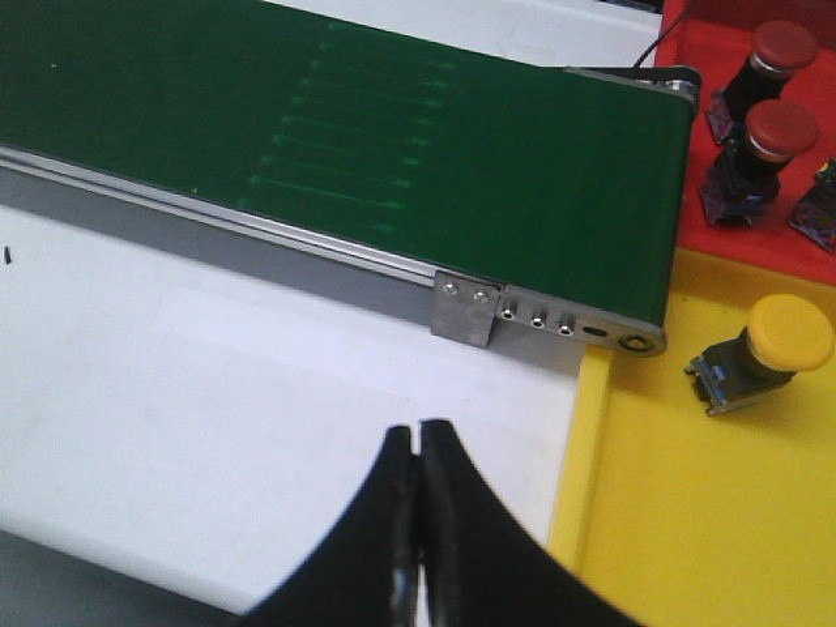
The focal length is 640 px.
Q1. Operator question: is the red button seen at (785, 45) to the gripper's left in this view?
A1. no

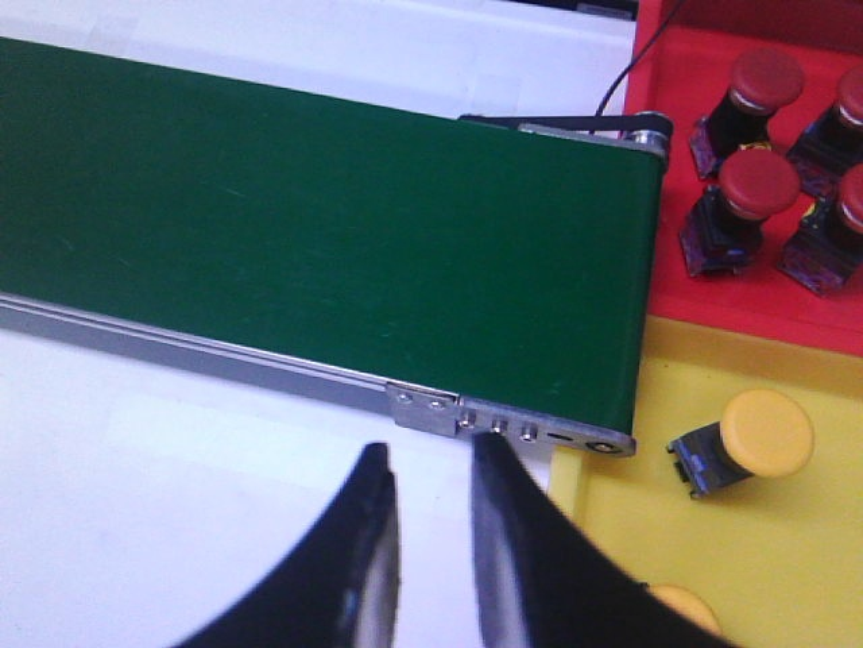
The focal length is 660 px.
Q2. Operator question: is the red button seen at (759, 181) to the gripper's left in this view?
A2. no

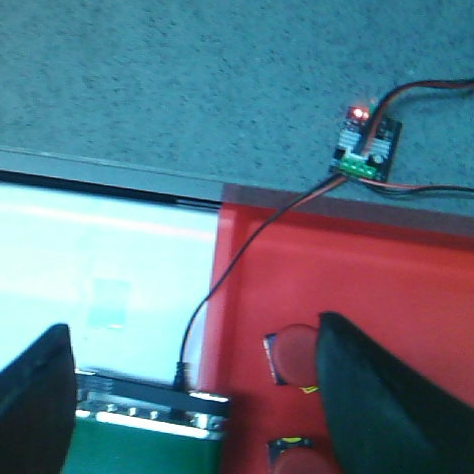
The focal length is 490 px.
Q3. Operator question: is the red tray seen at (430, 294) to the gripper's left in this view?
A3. no

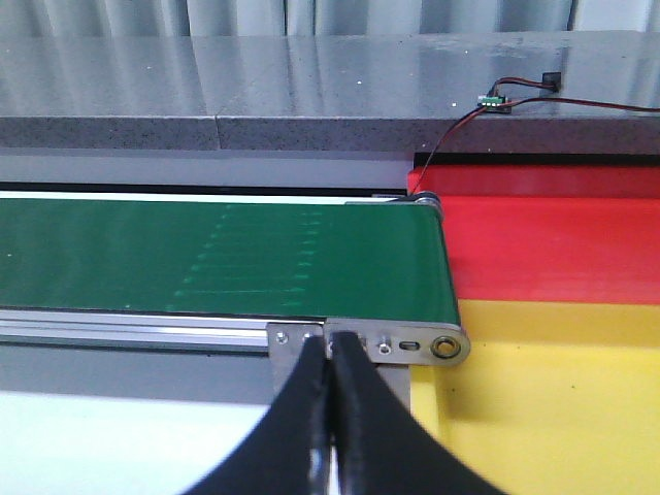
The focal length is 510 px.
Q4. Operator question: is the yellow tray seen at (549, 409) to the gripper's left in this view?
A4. no

